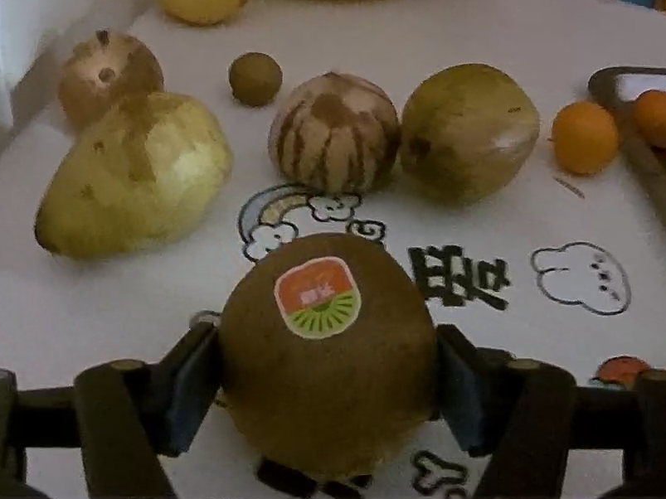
**Question:** Before I pick it up, is the striped fruit at (334,133) wider than 2.4 centimeters?
A. Yes B. No
**Answer:** A

**Question:** More than 2 centimeters wide: is that true of the kiwi at (325,334)?
A. No B. Yes
**Answer:** B

**Question:** how far apart the striped fruit at (334,133) and the kiwi at (325,334)
A. 4.3 centimeters B. 7.0 centimeters C. 11.3 centimeters
**Answer:** C

